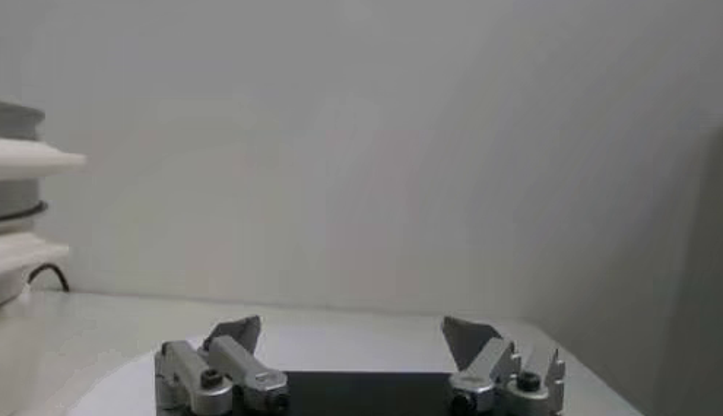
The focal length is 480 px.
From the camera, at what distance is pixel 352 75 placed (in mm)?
608

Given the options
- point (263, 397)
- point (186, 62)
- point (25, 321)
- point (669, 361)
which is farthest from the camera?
point (669, 361)

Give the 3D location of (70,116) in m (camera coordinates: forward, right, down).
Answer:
(0.597, -0.379, -0.120)

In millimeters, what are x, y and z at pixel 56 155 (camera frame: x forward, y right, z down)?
(288, -193, -33)

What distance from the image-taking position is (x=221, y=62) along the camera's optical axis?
1.964ft

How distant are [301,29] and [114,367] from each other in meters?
0.436

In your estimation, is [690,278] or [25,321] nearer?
[25,321]

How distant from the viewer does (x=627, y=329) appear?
0.662m

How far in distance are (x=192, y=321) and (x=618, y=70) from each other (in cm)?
61.0

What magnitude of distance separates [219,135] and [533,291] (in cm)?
46.2

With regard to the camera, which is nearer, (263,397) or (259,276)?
(263,397)

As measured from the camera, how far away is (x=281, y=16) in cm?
59.5

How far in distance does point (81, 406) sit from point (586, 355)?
24.15 inches

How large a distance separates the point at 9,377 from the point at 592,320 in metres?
0.652

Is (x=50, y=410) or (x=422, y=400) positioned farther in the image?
(x=50, y=410)

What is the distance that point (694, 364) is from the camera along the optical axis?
2.203 ft

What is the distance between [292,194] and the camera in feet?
2.034

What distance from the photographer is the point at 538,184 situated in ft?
2.082

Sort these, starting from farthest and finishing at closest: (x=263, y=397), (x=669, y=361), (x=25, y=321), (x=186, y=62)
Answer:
(x=669, y=361)
(x=186, y=62)
(x=25, y=321)
(x=263, y=397)

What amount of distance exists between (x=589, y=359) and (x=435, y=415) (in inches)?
24.08

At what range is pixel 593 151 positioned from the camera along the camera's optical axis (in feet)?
2.079

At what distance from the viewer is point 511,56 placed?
2.018 ft

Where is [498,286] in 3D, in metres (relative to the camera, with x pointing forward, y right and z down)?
(0.647, 0.181, 0.105)
